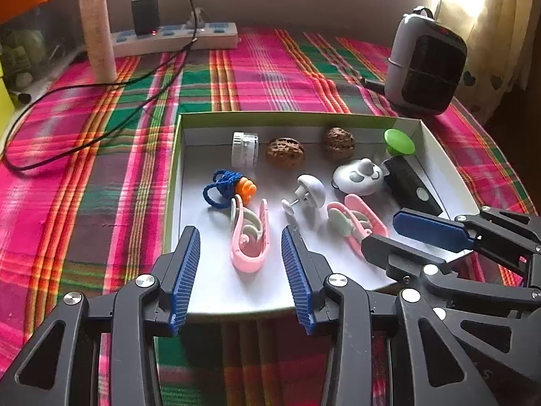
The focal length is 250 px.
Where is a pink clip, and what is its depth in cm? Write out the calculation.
Pixel: (250, 241)
Endpoints: (232, 233), (268, 234)
Apparent size = √((268 − 232)² + (234 − 233)²) = 36 px
Actual size ≈ 2.1 cm
Distance from the camera = focal length × actual size / apparent size = 250 × 2.1 / 36 = 14.6 cm
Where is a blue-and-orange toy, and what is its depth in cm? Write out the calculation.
Pixel: (230, 183)
Endpoints: (218, 208), (240, 173)
Apparent size = √((240 − 218)² + (208 − 173)²) = 41 px
Actual size ≈ 2.8 cm
Distance from the camera = focal length × actual size / apparent size = 250 × 2.8 / 41 = 17.1 cm
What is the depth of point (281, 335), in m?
0.12
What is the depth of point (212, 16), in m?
0.46
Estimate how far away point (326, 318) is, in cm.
6.4
